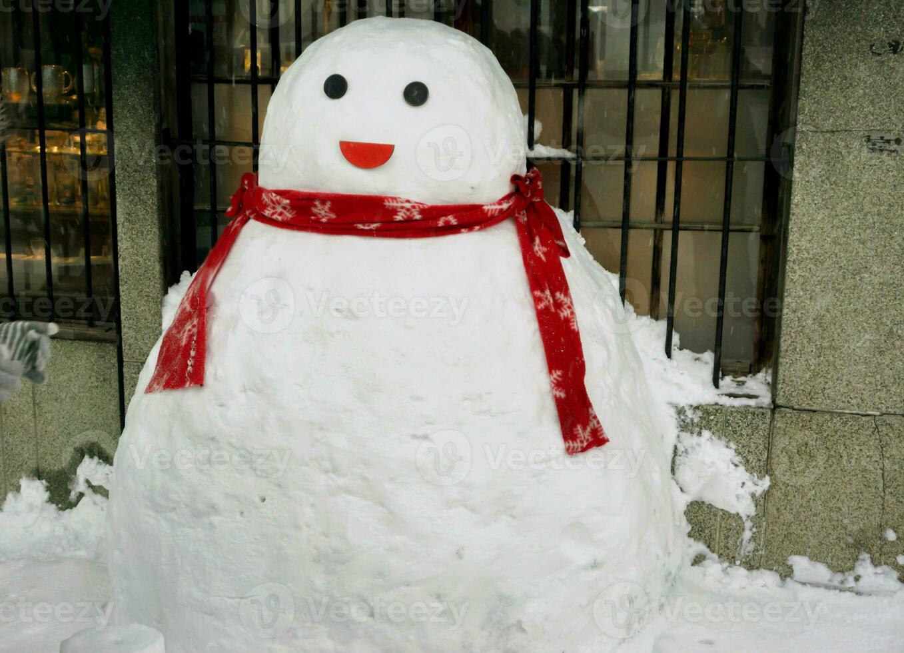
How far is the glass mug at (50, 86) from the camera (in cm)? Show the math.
Opposite edges: (31, 84), (73, 84)
True size ≈ 23.3 cm
Size in the image = 73 − 31 = 42 px
Focal length ≈ 870 px
Depth = focal length × true size ÷ size in the image = 870 × 23.3 ÷ 42 = 482.6 cm
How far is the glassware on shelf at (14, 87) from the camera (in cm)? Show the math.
Opposite edges: (16, 67), (16, 103)
True size ≈ 20.3 cm
Size in the image = 103 − 67 = 36 px
Depth = focal length × true size ÷ size in the image = 870 × 20.3 ÷ 36 = 490.6 cm
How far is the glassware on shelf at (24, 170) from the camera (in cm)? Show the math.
Opposite edges: (19, 135), (26, 203)
True size ≈ 39.0 cm
Size in the image = √((26 − 19)² + (203 − 135)²) = 68 px
Depth = focal length × true size ÷ size in the image = 870 × 39.0 ÷ 68 = 499.0 cm
